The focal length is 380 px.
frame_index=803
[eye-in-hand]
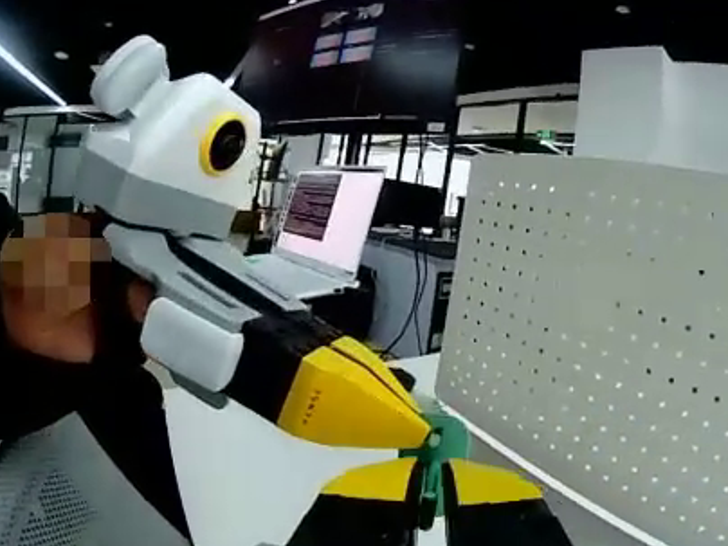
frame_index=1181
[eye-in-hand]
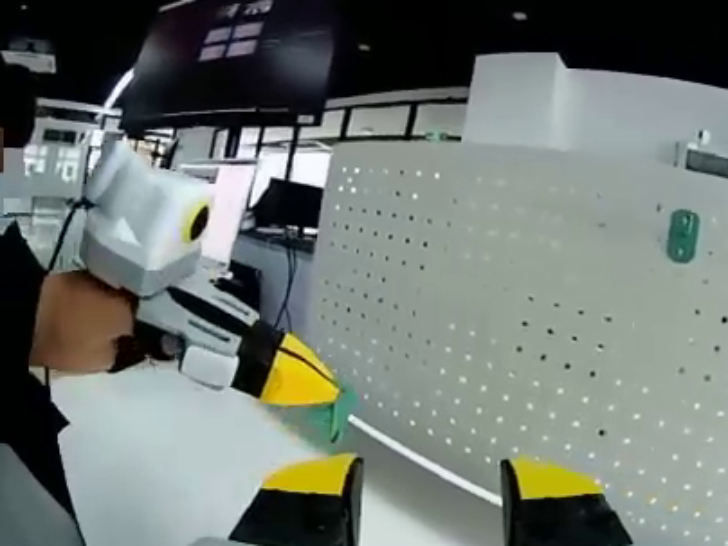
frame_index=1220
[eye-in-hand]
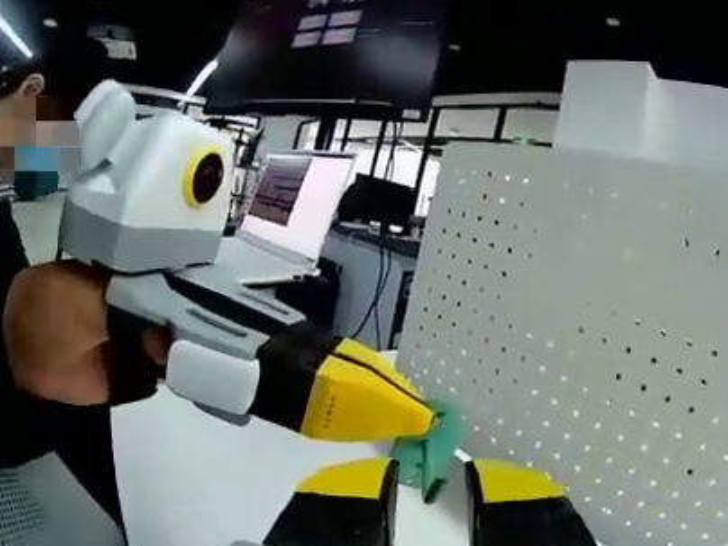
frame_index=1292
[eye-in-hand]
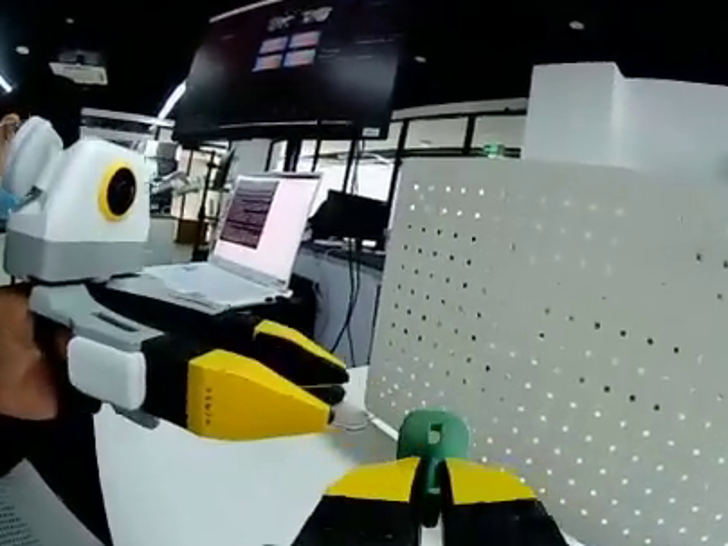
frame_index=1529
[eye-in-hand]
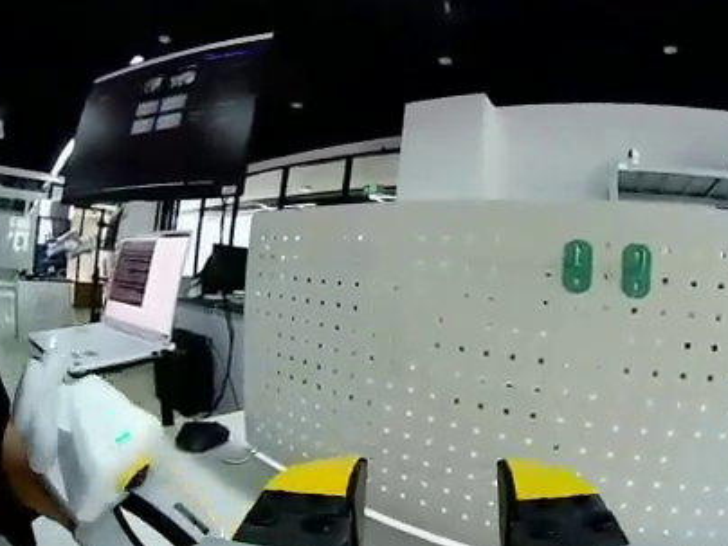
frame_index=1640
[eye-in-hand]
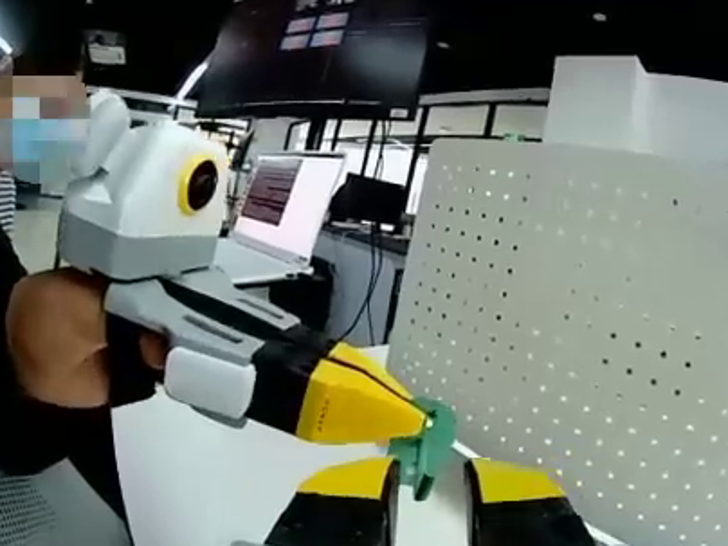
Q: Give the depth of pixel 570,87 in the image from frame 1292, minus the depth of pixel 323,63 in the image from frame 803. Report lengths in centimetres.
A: 168.4 cm
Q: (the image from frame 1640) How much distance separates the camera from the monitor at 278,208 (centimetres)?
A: about 84.4 cm
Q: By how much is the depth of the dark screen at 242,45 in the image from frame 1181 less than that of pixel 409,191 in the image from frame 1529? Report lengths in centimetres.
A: 238.5 cm
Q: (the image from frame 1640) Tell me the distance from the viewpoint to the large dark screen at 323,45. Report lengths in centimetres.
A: about 66.2 cm
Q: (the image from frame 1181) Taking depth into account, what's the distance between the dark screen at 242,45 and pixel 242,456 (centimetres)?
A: about 73.4 cm
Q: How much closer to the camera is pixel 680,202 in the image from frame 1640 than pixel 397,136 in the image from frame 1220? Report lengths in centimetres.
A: 483.1 cm
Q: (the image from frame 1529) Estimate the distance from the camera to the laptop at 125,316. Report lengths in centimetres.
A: about 79.6 cm
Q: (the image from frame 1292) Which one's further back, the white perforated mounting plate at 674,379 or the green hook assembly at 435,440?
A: the white perforated mounting plate
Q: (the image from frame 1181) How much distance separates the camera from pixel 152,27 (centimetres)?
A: about 76.2 cm
